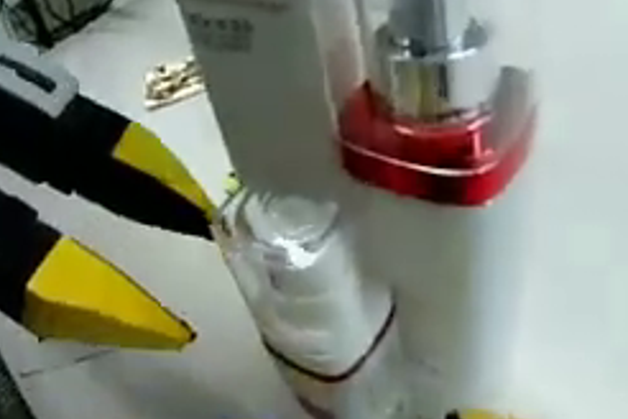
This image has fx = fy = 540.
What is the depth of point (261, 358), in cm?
21.4
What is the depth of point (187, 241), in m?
0.272
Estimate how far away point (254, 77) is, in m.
0.127
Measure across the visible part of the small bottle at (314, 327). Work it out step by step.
Physical size ≈ 3.0 cm
Opposite edges: (272, 352), (384, 287)
Apparent size = √((384 - 272)² + (352 - 287)²) = 129 px
